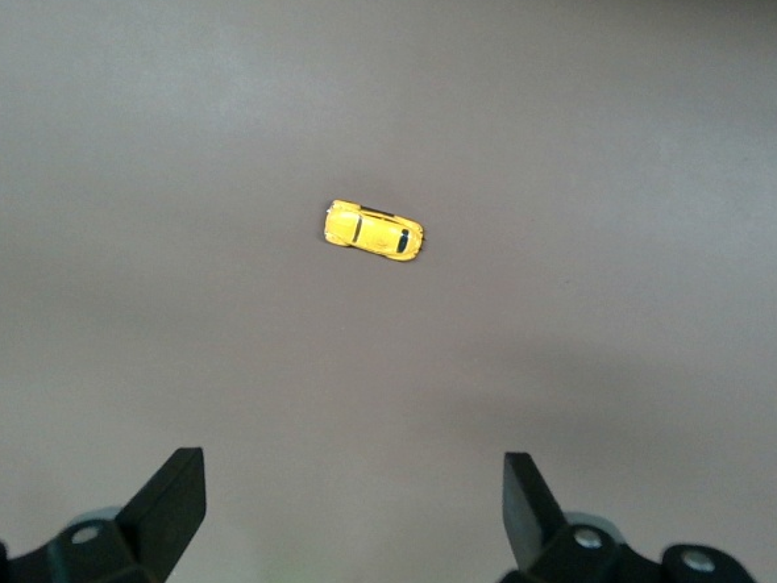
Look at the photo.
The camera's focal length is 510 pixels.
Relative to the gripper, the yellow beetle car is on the right.
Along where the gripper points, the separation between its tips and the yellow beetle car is 0.384 metres.
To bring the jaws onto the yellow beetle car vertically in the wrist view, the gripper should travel 0.059 metres up.
